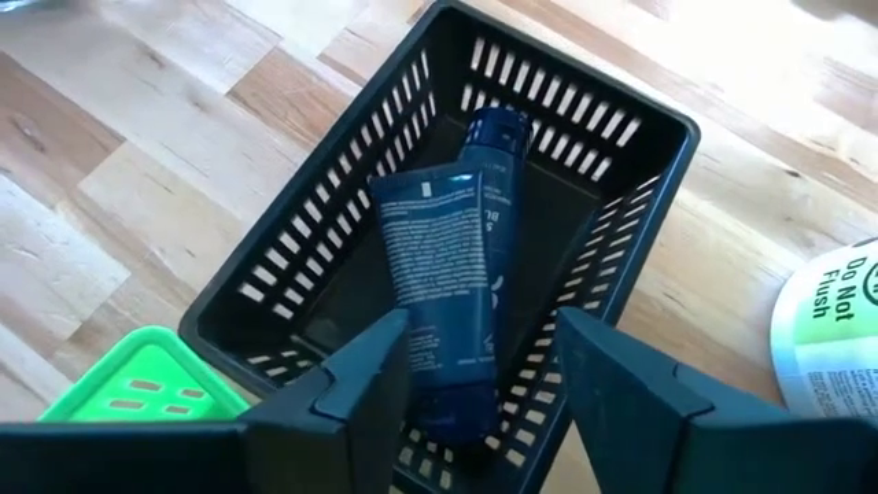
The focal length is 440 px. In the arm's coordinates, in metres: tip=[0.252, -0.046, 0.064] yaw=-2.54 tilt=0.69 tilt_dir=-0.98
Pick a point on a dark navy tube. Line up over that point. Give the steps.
Dark navy tube: at (446, 297)
Where the gripper would land: (477, 343)
Error right in the image ~ -0.011 m
Error up in the image ~ 0.016 m
Image right, in the arm's axes = (cos(yaw), sin(yaw)) = (cos(-2.54), sin(-2.54)) = (-0.824, -0.566)
Image up, in the arm's axes = (-sin(yaw), cos(yaw)) = (0.566, -0.824)
Move = error right * image right + error up * image up = -0.011 * (-0.824, -0.566) + 0.016 * (0.566, -0.824) = (0.018, -0.007) m
Target = tip + move = (0.252, -0.046) + (0.018, -0.007) = (0.270, -0.053) m
Length of the move = sqrt(0.018**2 + (-0.007)**2) = 0.019 m
Lined up to begin with (within 0.02 m)? 0.019 < 0.02, so yes
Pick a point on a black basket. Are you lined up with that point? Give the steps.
Black basket: at (261, 280)
Where the gripper would land: (477, 343)
Error right in the image ~ -0.073 m
Error up in the image ~ 0.019 m
Image right, in the arm's axes = (cos(yaw), sin(yaw)) = (cos(-2.54), sin(-2.54)) = (-0.824, -0.566)
Image up, in the arm's axes = (-sin(yaw), cos(yaw)) = (0.566, -0.824)
Move = error right * image right + error up * image up = -0.073 * (-0.824, -0.566) + 0.019 * (0.566, -0.824) = (0.071, 0.026) m
Target = tip + move = (0.252, -0.046) + (0.071, 0.026) = (0.323, -0.020) m
Length of the move = sqrt(0.071**2 + 0.026**2) = 0.076 m
Lined up (within 0.02 m)? 0.076 >= 0.02, so no
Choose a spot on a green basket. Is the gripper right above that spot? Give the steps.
Green basket: at (137, 378)
Where the gripper would land: (477, 343)
Error right in the image ~ -0.101 m
Error up in the image ~ -0.013 m
Image right, in the arm's axes = (cos(yaw), sin(yaw)) = (cos(-2.54), sin(-2.54)) = (-0.824, -0.566)
Image up, in the arm's axes = (-sin(yaw), cos(yaw)) = (0.566, -0.824)
Move = error right * image right + error up * image up = -0.101 * (-0.824, -0.566) + (-0.013) * (0.566, -0.824) = (0.076, 0.068) m
Target = tip + move = (0.252, -0.046) + (0.076, 0.068) = (0.328, 0.022) m
Length of the move = sqrt(0.076**2 + 0.068**2) = 0.102 m
Lined up (within 0.02 m)? 0.102 >= 0.02, so no
